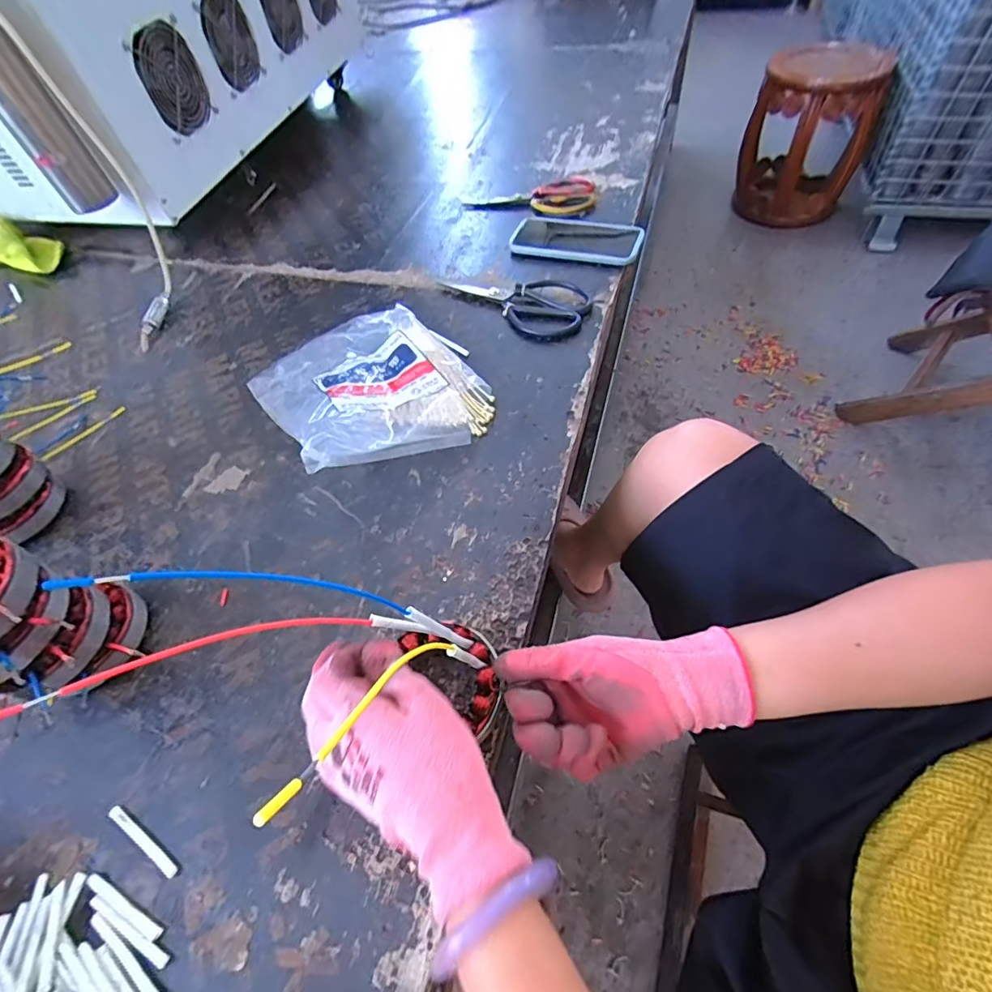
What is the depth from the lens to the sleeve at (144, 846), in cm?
32.6
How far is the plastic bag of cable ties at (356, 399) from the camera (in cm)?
52.1
